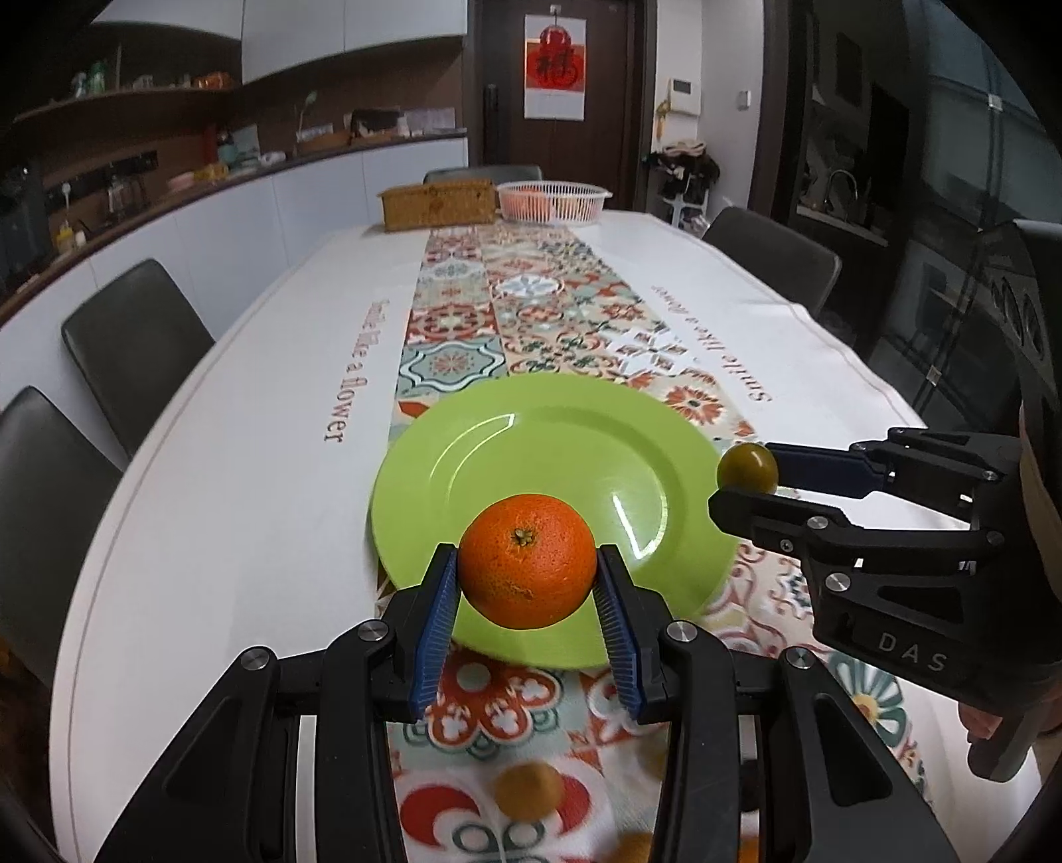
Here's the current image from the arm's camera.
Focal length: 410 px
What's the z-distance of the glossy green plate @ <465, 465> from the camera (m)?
around 0.264 m

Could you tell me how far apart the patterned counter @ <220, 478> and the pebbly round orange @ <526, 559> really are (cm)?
around 29.5 cm

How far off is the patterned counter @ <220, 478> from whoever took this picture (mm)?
around 261 mm

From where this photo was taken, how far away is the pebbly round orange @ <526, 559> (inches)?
around 3.9 in

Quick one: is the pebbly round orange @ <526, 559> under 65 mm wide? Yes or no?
yes

